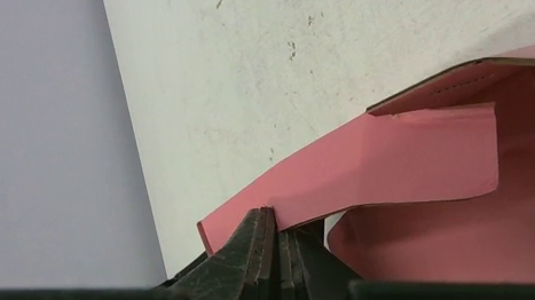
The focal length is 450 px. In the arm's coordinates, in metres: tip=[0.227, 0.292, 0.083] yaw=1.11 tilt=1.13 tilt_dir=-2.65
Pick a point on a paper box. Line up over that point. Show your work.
Paper box: at (516, 171)
Spot straight below the gripper: (271, 204)
Gap right in the image ≈ 0.035 m
Gap up in the image ≈ 0.008 m
Image right, in the arm's axes = (cos(yaw), sin(yaw)) = (cos(1.11), sin(1.11)) = (0.445, 0.896)
Image up, in the arm's axes = (-sin(yaw), cos(yaw)) = (-0.896, 0.445)
Move = gap right × image right + gap up × image up = 0.035 × (0.445, 0.896) + 0.008 × (-0.896, 0.445) = (0.008, 0.035) m
New position = tip + move = (0.227, 0.292) + (0.008, 0.035) = (0.235, 0.327) m
Distance to move = √(0.008² + 0.035²) = 0.036 m
Already lined up (within 0.02 m)? 0.036 ≥ 0.02, so no
